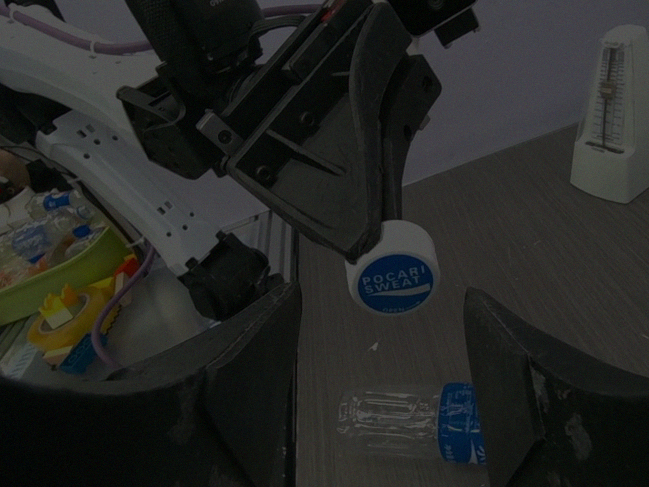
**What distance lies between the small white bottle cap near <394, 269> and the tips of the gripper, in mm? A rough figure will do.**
15

